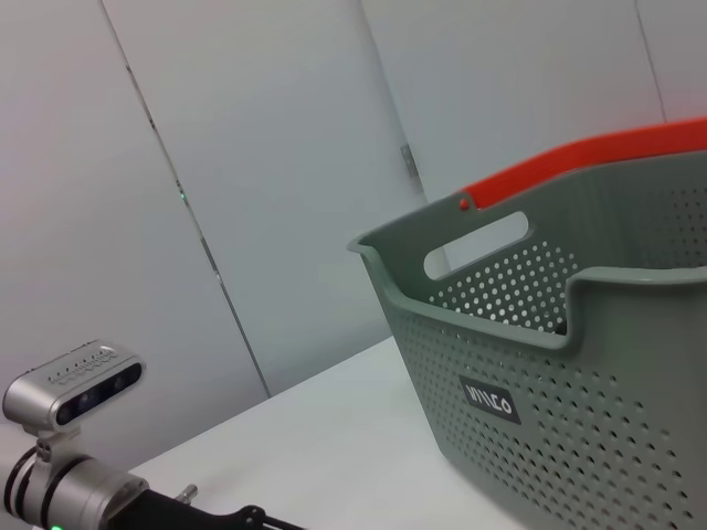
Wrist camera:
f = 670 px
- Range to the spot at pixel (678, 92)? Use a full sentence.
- The depth of the spot at pixel (678, 92) is 535 mm.
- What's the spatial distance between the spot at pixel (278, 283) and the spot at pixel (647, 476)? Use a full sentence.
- The vector from the spot at pixel (278, 283) to the spot at pixel (647, 476) has a length of 633 mm.
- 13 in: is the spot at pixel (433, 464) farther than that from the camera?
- Yes.
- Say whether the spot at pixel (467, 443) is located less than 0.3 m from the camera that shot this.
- No.
